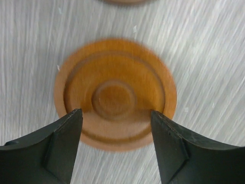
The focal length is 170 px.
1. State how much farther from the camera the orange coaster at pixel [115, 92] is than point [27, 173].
Along the optical axis, the orange coaster at pixel [115, 92] lies beyond point [27, 173] by 8.8 centimeters.
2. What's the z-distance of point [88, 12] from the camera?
From the lens, point [88, 12] is about 13.2 centimeters away.
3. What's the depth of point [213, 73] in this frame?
The distance from the camera to point [213, 73] is 14.4 centimeters.
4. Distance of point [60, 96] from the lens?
Along the camera's viewing axis, point [60, 96] is 14.8 centimeters out.
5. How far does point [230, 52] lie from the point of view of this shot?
In camera coordinates, point [230, 52] has a depth of 13.7 centimeters.
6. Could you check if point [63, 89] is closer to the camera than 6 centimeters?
nope
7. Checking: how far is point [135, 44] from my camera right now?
The photo places point [135, 44] at a depth of 13.5 centimeters.
